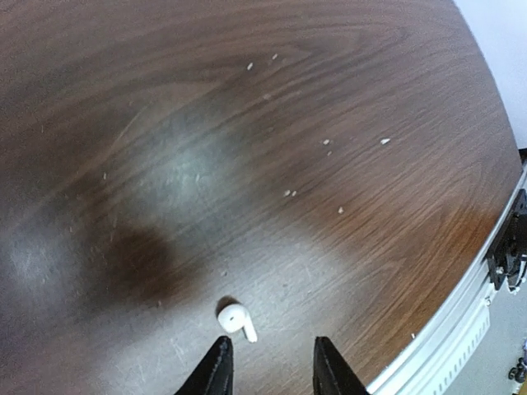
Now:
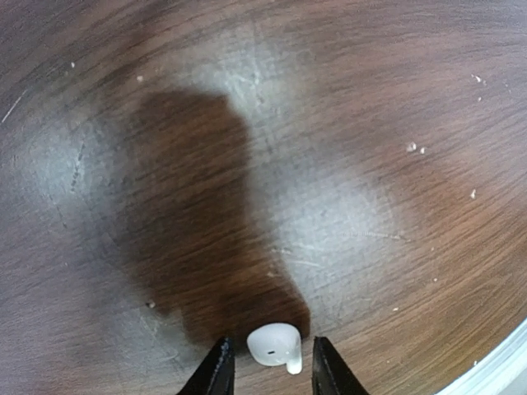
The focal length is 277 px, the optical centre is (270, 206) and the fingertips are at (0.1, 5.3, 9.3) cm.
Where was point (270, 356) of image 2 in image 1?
[232, 323]
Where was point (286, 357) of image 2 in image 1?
[243, 322]
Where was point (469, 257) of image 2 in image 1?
[354, 250]
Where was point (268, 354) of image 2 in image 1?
[230, 320]
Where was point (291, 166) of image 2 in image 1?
[222, 216]
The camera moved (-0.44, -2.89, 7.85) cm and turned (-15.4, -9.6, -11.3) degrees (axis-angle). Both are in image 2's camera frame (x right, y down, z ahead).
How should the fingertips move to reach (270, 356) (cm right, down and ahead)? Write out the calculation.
Match in image 1: (232, 323)
Lens distortion: significant, but it mostly cancels in the depth
Corrected for the turn = (232, 323) rotated by (15.4, 9.6, 11.3) degrees = (266, 237)
Parallax in y = 237 - 356 = -119 px
Pixels from centre = 237 - 206 = 31 px
Depth = (focal length × move down - pixels from centre × move ahead) / parallax = (277 × (-2.89) - 31 × 7.85) / (-119) = (-800.53 - 243.35) / (-119) = -1043.88 / (-119) = 8.8 cm
Right of the camera ≈ 0.0 cm
Down from the camera ≈ 5.3 cm
From the fingertips = (right, down, depth) - fingertips = (0.0, 5.3, 8.8) - (0.1, 5.3, 9.3) = (-0.1, 0.0, -0.5) cm
Would the fingertips close on that exact spot? yes
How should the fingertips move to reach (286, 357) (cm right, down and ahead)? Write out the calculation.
Match in image 1: (243, 322)
Lens distortion: significant, but it mostly cancels in the depth
Corrected for the turn = (243, 322) rotated by (15.4, 9.6, 11.3) degrees = (276, 239)
Parallax in y = 239 - 357 = -118 px
Pixels from centre = 239 - 206 = 33 px
Depth = (focal length × move down - pixels from centre × move ahead) / parallax = (277 × (-2.89) - 33 × 7.85) / (-118) = (-800.53 - 259.05) / (-118) = -1059.58 / (-118) = 9.0 cm
Right of the camera ≈ 0.6 cm
Down from the camera ≈ 5.5 cm
From the fingertips = (right, down, depth) - fingertips = (0.6, 5.5, 9.0) - (0.1, 5.3, 9.3) = (0.5, 0.2, -0.3) cm
Would the fingertips close on that exact spot? yes
